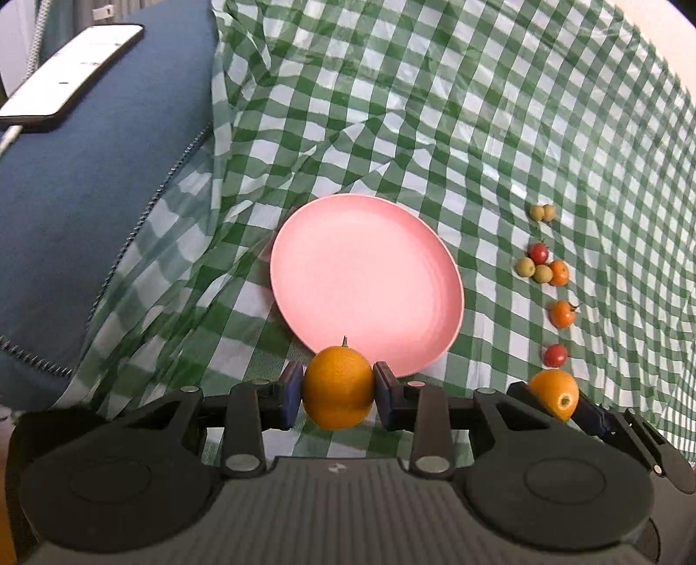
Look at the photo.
Operator: how far between the pink plate at <366, 278> and the green checked cloth at <435, 131>
Give it in centimeters.
Robot: 32.1 centimeters
Operator: If I'm looking through this camera, how far away is the pink plate at <366, 278>? Give it in centimeters.
Robot: 32.3 centimeters
Operator: Need the closer of the blue cushion at <87, 196> and the spot at pixel <138, 439> to the camera.
Robot: The spot at pixel <138, 439>
Operator: If you stretched a string from the spot at pixel <125, 62> straight to the orange at <338, 387>, how long would it be? Give it in centimeters.
Robot: 30.2 centimeters
